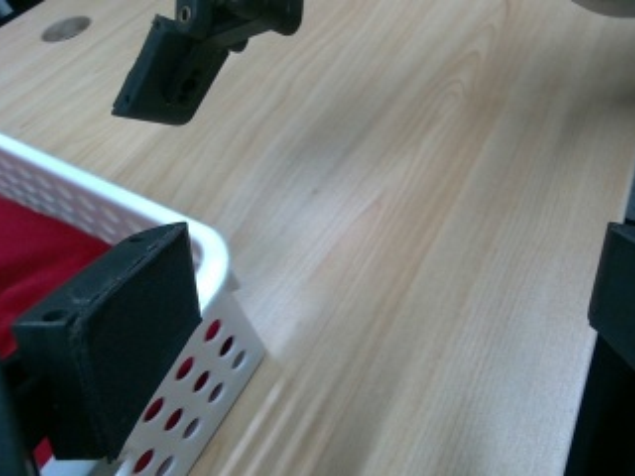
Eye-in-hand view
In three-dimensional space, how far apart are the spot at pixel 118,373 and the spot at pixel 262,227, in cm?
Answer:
roughly 18.6 cm
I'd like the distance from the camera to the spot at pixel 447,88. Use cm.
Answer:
roughly 29.2 cm
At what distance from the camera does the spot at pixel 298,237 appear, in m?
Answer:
roughly 0.242 m
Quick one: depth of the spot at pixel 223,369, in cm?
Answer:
roughly 17.3 cm
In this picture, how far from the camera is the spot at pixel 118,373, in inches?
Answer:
roughly 2.7 in
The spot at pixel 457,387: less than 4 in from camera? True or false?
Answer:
false
